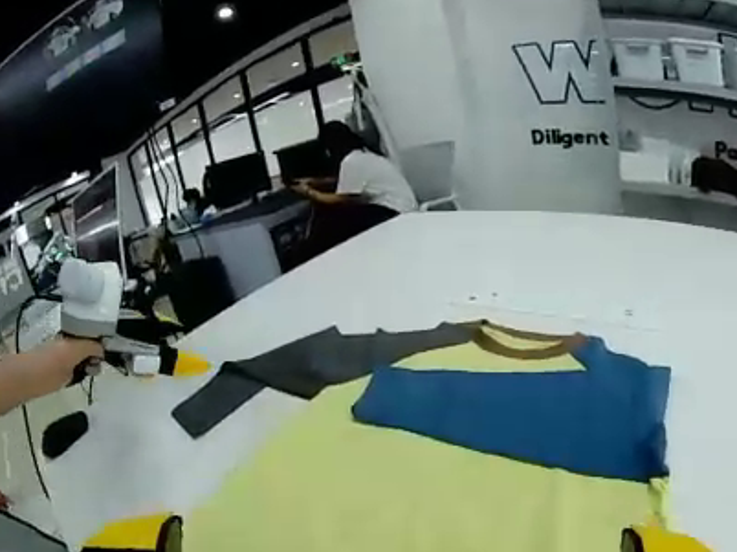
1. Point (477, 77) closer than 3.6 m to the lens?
yep
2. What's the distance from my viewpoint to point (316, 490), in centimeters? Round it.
28 cm
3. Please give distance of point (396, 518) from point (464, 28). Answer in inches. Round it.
114 in
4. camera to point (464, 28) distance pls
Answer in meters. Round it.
2.27 m
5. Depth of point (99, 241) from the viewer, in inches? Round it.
26 in
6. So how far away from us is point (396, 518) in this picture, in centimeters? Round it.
24 cm
